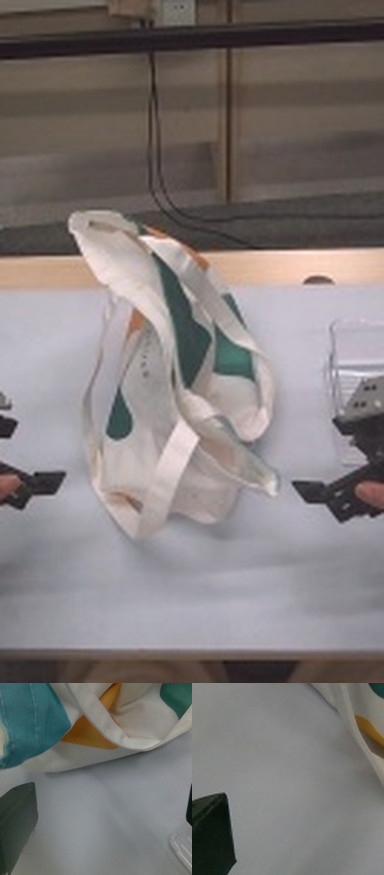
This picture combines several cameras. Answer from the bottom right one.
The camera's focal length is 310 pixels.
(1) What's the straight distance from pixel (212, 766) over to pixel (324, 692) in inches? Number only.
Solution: 3
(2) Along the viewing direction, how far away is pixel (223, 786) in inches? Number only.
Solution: 8
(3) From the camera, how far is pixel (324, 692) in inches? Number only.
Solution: 8
